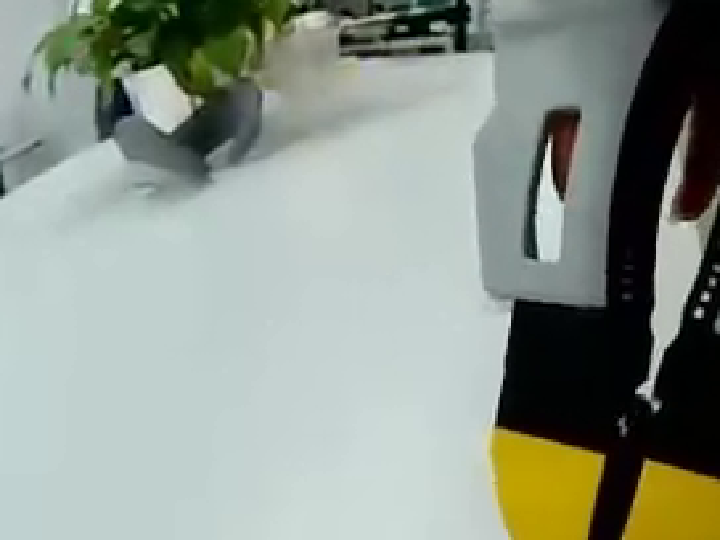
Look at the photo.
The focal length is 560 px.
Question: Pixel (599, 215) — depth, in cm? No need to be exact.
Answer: approximately 9 centimeters

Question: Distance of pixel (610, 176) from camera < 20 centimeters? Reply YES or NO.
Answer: YES

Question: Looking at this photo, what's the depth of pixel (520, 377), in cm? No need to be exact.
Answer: approximately 10 centimeters

